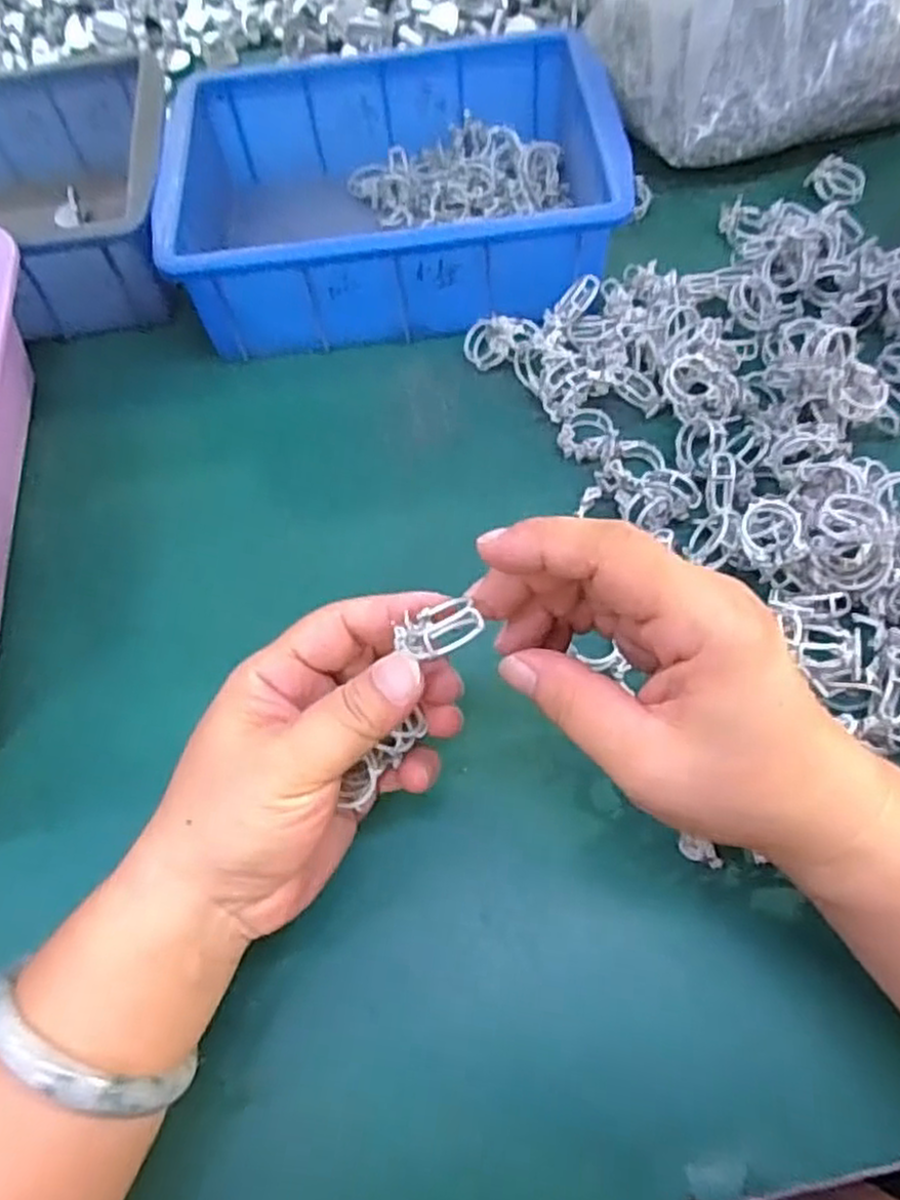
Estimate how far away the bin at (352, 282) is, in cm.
44.0
